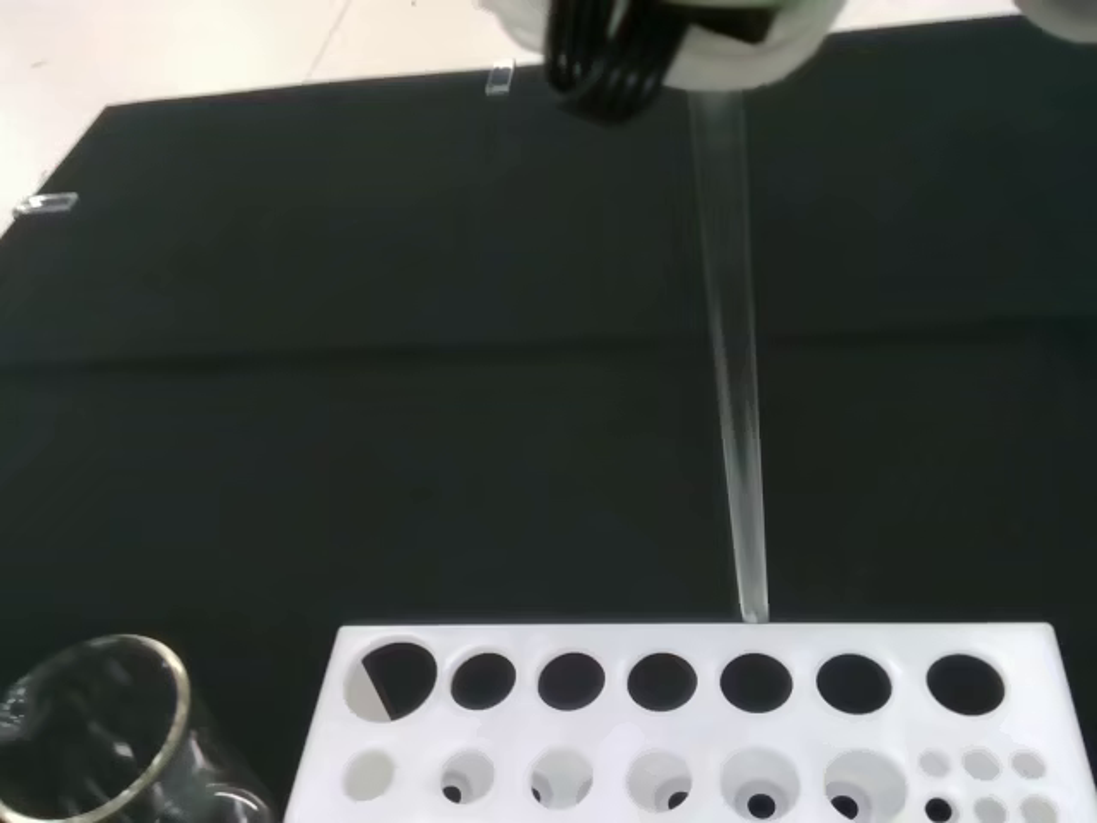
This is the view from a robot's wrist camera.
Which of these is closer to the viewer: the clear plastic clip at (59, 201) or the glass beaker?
glass beaker

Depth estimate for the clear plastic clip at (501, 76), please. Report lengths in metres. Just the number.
0.831

